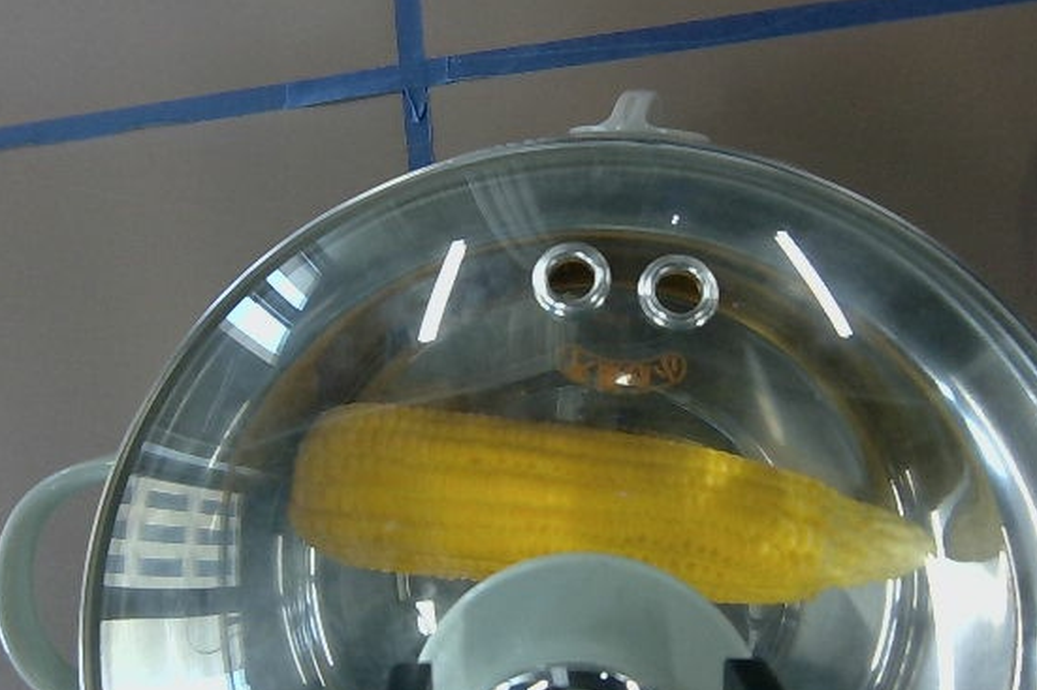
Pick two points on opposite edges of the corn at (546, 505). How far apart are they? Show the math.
Real span ≈ 17.7 cm
Opposite edges: (293, 475), (926, 552)
Apparent span = √((926 − 293)² + (552 − 475)²) = 638 px
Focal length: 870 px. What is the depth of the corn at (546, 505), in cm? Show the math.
Distance = focal length × real span / apparent span = 870 × 17.7 / 638 = 24.1 cm
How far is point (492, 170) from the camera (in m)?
0.194
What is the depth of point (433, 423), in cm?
24.6
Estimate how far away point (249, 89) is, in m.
0.335
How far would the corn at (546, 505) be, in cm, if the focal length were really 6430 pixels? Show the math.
Distance = focal length × real span / apparent span = 6430 × 17.7 / 638 = 178.4 cm
